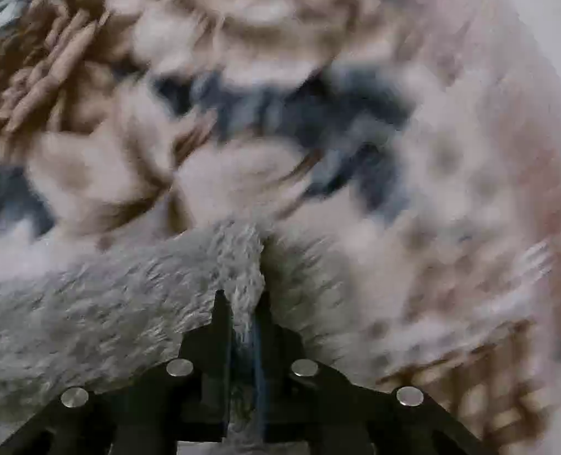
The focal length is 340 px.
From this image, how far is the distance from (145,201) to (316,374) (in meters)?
0.115

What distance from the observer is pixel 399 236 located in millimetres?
171

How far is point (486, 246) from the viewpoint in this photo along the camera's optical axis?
18.3cm

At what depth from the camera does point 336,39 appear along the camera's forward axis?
0.616ft

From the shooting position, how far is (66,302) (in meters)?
0.122

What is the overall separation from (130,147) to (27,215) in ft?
0.219

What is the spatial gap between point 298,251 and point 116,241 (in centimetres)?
8.5

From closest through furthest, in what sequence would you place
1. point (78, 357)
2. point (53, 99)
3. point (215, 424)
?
point (215, 424) < point (78, 357) < point (53, 99)

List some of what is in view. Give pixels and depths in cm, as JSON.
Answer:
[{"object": "pants", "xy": [112, 303], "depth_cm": 12.4}, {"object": "floral blanket", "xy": [145, 71], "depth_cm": 16.3}]

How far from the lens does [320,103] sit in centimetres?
17.7

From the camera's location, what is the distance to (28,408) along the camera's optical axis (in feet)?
0.349

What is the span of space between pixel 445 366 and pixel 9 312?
0.226 meters

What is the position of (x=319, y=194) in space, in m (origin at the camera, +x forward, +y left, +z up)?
(0.166, -0.019, 0.016)

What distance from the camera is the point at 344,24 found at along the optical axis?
0.192 m

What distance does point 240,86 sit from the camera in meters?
0.170

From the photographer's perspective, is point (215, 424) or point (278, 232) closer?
point (215, 424)

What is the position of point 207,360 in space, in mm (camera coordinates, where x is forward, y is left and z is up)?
(82, 18, -35)

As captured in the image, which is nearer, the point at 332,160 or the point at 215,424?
the point at 215,424
